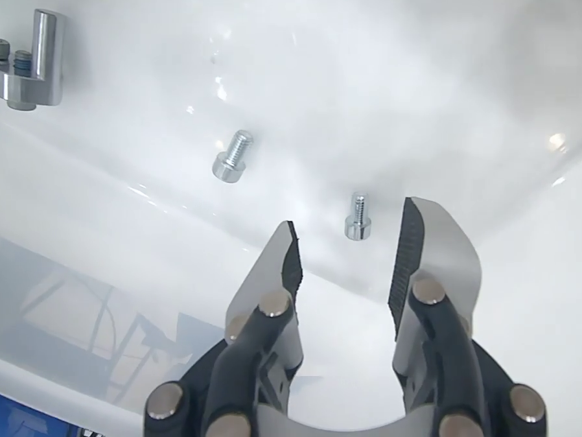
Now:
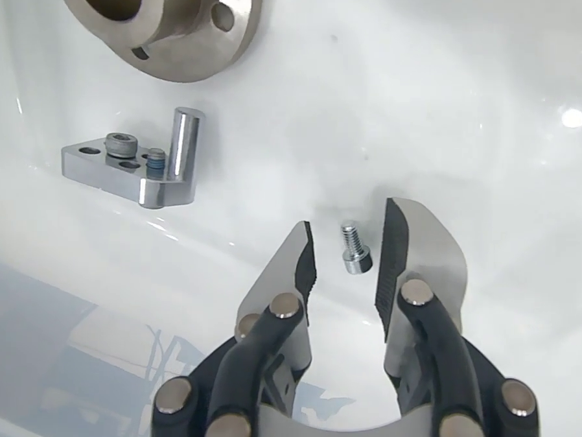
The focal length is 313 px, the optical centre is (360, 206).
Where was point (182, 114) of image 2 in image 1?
[41, 13]
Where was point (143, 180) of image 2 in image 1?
[5, 75]
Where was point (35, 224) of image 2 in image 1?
out of view
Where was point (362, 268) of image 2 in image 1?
[229, 179]
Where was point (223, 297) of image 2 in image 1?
[118, 224]
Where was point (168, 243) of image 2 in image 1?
[57, 162]
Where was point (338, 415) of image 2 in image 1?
hidden
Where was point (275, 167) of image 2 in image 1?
[136, 72]
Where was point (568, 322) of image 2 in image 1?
hidden
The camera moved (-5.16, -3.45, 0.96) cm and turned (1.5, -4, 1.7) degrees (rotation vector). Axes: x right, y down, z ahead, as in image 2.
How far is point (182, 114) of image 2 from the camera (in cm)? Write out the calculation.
Same point in image 1: (41, 13)
Lens distortion: too large to triangulate
Depth: about 10.6 cm
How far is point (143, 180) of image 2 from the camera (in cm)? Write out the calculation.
Same point in image 1: (5, 75)
Lens distortion: too large to triangulate
Depth: about 10.7 cm
